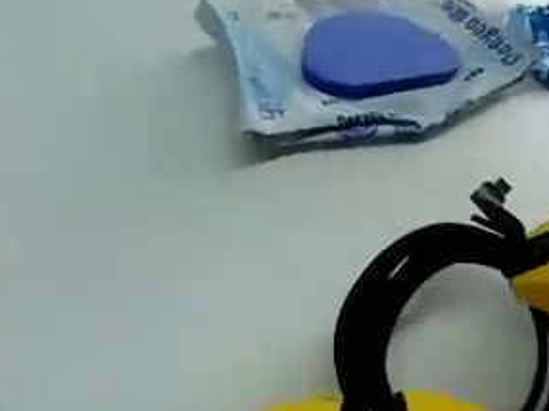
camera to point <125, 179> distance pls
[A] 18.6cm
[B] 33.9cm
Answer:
A
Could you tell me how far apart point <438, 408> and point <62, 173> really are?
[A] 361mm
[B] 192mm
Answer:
B
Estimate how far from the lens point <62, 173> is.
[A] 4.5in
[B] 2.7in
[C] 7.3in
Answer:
C
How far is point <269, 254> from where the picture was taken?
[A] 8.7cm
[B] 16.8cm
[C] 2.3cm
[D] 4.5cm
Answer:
B
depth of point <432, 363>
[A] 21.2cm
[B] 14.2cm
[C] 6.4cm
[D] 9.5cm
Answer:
B
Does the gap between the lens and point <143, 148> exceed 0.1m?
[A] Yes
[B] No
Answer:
A
